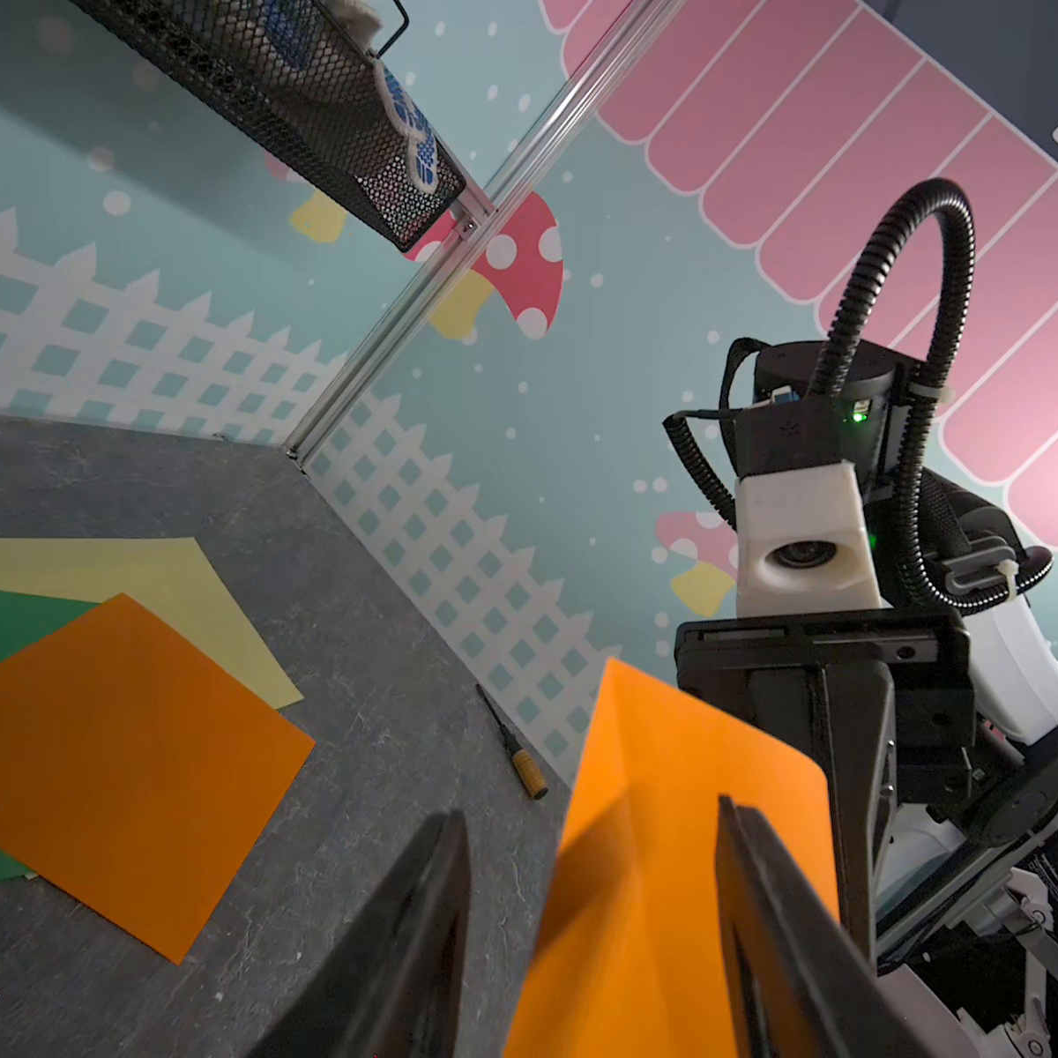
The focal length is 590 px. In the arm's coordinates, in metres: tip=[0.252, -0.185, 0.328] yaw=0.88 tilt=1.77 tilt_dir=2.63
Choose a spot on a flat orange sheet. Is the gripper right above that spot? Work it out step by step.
Flat orange sheet: at (95, 770)
Spot straight below the gripper: (583, 847)
Gap right in the picture ≈ -0.128 m
Gap up in the picture ≈ 0.244 m
Picture right, in the arm's axes = (cos(yaw), sin(yaw)) = (cos(0.88), sin(0.88)) = (0.637, 0.771)
Picture up, in the arm's axes = (-sin(yaw), cos(yaw)) = (-0.771, 0.637)
Move = gap right * picture right + gap up * picture up = -0.128 * (0.637, 0.771) + 0.244 * (-0.771, 0.637) = (-0.270, 0.057) m
Goal = tip + move = (0.252, -0.185) + (-0.270, 0.057) = (-0.018, -0.128) m
Length of the move = sqrt((-0.270)^2 + 0.057^2) = 0.276 m
Lined up (within 0.02 m)? 0.276 >= 0.02, so no
